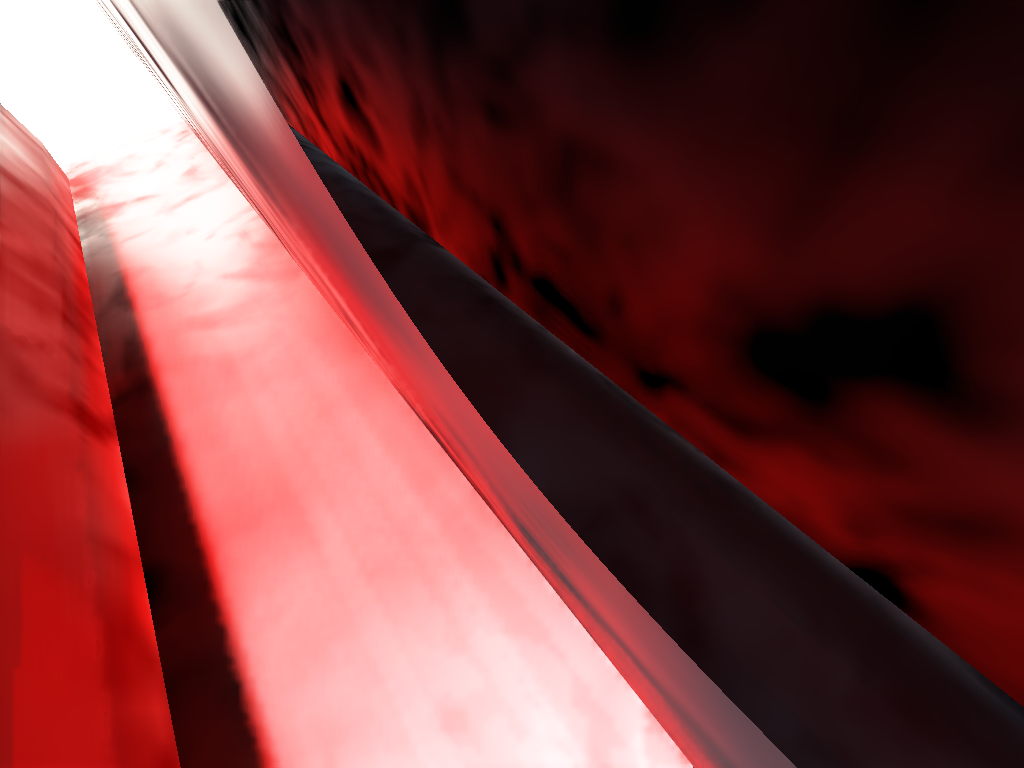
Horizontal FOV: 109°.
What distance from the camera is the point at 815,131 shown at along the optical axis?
0.161ft

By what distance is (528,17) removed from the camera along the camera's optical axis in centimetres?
7.2

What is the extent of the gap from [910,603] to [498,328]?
0.404 feet

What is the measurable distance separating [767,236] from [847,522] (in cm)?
7.0

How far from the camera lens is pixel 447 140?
0.12 meters

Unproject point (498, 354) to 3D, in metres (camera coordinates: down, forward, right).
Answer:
(-0.009, 0.112, -0.004)

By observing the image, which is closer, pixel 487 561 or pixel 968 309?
pixel 968 309

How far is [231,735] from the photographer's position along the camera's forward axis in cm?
6.9

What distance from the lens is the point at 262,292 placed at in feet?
0.46

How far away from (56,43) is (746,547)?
2.75 meters

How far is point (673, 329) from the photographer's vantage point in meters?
0.09

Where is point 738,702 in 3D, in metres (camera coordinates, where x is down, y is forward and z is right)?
(0.056, 0.064, 0.040)

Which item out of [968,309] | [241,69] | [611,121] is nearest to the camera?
[241,69]

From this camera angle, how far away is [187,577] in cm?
8.5

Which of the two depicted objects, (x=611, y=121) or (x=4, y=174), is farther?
(x=4, y=174)

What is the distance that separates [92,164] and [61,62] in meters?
2.40

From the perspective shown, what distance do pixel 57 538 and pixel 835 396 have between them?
13.5 centimetres

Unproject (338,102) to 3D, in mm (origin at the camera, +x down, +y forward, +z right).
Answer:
(-135, 177, -83)

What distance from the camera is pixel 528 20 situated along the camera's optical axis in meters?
0.07

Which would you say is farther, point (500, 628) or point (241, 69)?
point (500, 628)

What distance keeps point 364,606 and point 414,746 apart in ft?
0.08

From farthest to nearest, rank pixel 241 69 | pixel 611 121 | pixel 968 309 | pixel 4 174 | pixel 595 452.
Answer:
1. pixel 4 174
2. pixel 595 452
3. pixel 611 121
4. pixel 968 309
5. pixel 241 69

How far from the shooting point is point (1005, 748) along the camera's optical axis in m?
0.06
